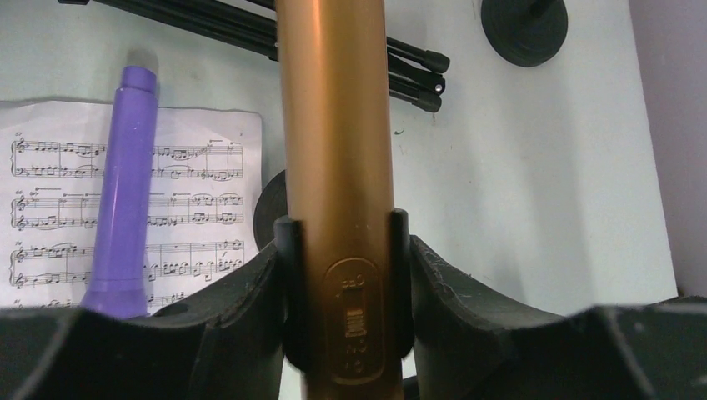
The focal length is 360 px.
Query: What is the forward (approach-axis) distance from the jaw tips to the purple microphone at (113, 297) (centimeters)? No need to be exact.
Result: Along where the gripper points, the separation between its tips and the purple microphone at (113, 297) is 3 centimeters.
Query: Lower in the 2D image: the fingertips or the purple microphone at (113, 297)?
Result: In the 2D image, the purple microphone at (113, 297) appears lower than the fingertips.
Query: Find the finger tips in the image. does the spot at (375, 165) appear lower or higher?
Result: The spot at (375, 165) is higher in the image.
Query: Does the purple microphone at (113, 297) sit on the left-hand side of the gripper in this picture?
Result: yes
